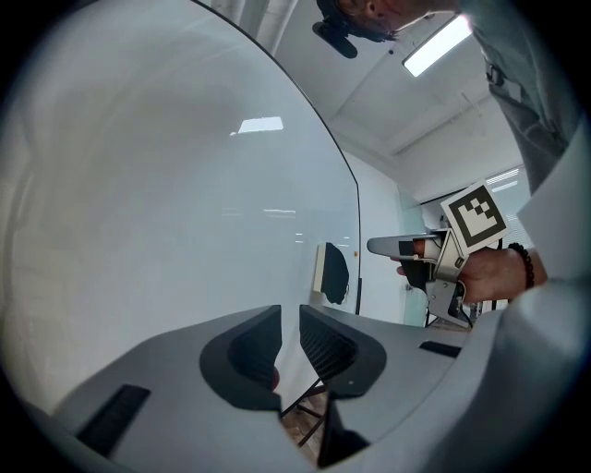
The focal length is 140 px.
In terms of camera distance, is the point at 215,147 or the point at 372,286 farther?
the point at 372,286

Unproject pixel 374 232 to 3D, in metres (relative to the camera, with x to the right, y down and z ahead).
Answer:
(0.793, -0.044, 1.281)

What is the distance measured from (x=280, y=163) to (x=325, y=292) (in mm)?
283

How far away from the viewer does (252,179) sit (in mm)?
189

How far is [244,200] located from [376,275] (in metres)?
1.278

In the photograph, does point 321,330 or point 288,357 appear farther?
point 288,357

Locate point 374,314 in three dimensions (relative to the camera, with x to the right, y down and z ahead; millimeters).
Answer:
(658, 647, 975)

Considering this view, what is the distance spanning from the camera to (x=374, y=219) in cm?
133.5

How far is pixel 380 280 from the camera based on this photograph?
112.2cm

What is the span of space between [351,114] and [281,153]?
7.839 feet

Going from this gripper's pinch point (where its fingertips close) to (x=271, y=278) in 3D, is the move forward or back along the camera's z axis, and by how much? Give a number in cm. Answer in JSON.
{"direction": "forward", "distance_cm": 9.8}

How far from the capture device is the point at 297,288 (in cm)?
26.1

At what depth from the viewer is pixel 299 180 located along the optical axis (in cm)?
29.0

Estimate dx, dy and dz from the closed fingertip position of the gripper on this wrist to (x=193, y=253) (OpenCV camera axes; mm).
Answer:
(-112, -36, 13)

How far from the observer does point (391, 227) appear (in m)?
1.455

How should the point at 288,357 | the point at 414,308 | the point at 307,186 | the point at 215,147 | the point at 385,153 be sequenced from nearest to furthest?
the point at 215,147, the point at 288,357, the point at 307,186, the point at 414,308, the point at 385,153

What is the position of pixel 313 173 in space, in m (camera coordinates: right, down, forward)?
(0.048, -0.166, 0.343)

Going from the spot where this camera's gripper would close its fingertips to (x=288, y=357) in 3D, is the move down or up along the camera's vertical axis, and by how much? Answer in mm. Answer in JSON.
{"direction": "down", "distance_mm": 186}

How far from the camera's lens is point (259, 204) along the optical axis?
0.649 feet

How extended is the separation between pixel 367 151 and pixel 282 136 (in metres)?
2.405

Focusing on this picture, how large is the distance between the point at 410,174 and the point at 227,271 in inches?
126.75

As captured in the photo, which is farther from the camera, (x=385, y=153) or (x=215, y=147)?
(x=385, y=153)

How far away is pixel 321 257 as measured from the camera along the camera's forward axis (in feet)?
1.045

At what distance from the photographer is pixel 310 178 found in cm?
32.9

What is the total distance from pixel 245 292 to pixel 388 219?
176.5cm

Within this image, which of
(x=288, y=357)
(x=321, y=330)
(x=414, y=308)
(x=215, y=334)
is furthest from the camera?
(x=414, y=308)

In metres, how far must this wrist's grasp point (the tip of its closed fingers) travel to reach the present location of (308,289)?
0.196
